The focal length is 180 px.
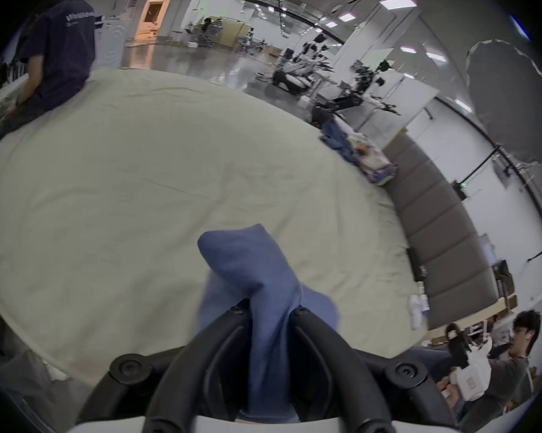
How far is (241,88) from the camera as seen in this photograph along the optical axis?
2.390 meters

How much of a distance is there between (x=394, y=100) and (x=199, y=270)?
11.783ft

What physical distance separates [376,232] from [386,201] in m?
0.357

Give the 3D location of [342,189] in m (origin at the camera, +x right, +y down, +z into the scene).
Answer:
(0.267, -0.103, 0.635)

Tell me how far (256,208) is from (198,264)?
0.175 metres

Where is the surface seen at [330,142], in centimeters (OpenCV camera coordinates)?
(31.6, -40.0, 87.0)

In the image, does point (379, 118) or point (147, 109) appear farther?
point (379, 118)

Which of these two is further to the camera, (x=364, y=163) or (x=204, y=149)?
(x=364, y=163)

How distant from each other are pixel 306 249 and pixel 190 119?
508 mm

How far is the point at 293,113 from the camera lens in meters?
2.501

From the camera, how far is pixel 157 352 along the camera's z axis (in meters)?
0.160

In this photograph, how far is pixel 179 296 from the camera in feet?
0.721

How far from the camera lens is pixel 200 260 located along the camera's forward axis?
0.876 feet

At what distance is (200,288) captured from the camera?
0.794 feet

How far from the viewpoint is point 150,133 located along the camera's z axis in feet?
1.198

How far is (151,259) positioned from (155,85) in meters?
0.769

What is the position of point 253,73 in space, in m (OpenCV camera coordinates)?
(-0.411, -3.462, 3.401)

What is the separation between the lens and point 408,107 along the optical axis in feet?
6.028

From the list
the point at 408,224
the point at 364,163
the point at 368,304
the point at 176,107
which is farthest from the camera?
the point at 364,163

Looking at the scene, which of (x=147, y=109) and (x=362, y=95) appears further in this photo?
(x=362, y=95)

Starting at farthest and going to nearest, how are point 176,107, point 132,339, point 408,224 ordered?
point 408,224, point 176,107, point 132,339

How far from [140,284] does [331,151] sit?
35.67 inches

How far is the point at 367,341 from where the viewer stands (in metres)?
0.319
